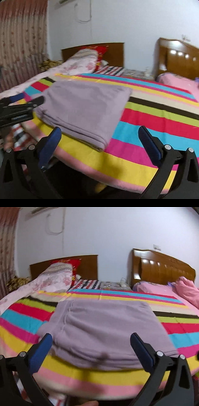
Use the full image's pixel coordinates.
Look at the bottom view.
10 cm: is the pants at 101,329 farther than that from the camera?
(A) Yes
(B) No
A
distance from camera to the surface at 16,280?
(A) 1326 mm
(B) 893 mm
A
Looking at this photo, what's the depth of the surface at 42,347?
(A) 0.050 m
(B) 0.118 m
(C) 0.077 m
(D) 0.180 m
C
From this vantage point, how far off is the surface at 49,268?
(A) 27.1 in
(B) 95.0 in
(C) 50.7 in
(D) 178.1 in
C
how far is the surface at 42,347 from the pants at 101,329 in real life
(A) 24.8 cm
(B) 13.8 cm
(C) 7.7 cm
B
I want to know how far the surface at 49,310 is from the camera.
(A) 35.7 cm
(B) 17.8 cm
A
